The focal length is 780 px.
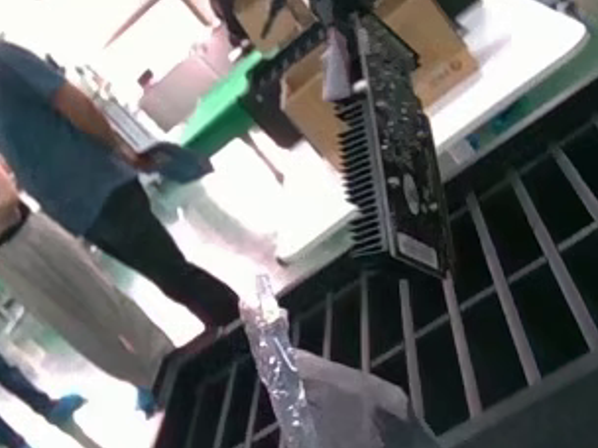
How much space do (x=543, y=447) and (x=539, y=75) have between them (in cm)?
82.3

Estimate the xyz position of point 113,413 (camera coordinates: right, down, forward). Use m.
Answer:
(-0.810, 0.827, 3.317)

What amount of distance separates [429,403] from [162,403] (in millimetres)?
301

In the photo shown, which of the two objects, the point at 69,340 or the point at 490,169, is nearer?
the point at 490,169

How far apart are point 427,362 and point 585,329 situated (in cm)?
12.4

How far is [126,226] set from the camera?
2316mm

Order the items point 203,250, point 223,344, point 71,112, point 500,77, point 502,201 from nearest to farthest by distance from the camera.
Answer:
point 502,201 → point 223,344 → point 500,77 → point 71,112 → point 203,250

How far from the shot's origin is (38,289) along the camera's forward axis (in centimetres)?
267.3

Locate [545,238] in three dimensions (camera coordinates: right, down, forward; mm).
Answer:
(169, 10, 530)

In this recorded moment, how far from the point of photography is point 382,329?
2.047 feet

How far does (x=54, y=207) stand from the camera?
2294 millimetres

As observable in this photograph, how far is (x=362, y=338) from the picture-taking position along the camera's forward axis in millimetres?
610

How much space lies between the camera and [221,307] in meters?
2.49

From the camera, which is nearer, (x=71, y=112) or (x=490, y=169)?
(x=490, y=169)

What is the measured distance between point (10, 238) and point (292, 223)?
5.255 feet

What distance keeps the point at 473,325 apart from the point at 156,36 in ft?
21.53

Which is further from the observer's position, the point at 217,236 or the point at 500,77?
the point at 217,236

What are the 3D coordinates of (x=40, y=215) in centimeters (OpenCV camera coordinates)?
(-89.4, -2.9, 265.6)

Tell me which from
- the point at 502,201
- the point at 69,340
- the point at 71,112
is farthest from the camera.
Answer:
the point at 69,340

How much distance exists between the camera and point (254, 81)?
5.968ft

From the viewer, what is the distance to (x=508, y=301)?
0.50m

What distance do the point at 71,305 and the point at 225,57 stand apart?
3.91m

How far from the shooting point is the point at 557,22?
4.008ft
